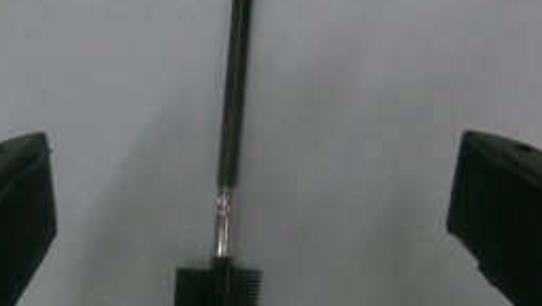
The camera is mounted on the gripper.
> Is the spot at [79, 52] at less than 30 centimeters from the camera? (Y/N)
Y
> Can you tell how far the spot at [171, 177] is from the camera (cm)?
14.0 centimeters
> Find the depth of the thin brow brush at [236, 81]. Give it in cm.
13.9 centimeters
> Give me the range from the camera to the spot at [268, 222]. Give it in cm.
14.4 centimeters
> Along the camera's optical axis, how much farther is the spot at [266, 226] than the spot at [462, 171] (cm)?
4.5 centimeters
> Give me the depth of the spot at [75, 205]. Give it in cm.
13.8 centimeters
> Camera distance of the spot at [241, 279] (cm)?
14.1 centimeters
